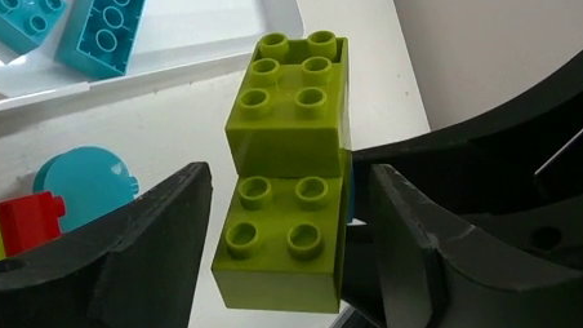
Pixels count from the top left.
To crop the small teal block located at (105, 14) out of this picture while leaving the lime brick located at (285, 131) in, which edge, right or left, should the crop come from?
left
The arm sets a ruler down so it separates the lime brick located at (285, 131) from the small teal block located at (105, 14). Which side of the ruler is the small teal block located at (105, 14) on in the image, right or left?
left
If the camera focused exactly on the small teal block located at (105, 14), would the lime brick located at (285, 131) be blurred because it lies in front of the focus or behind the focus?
in front of the focus
